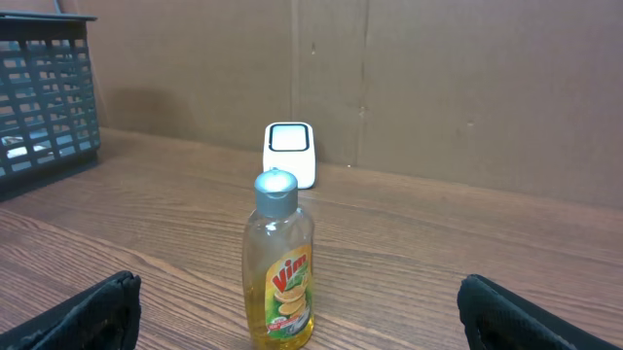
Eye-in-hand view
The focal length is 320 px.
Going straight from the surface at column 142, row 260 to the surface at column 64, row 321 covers thirty-six centimetres.
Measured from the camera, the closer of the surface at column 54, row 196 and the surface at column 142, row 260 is the surface at column 142, row 260.
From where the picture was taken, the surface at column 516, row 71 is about forty-nine centimetres away.
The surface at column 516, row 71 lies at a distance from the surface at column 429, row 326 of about forty-one centimetres.
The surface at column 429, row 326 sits thirty centimetres from the camera.
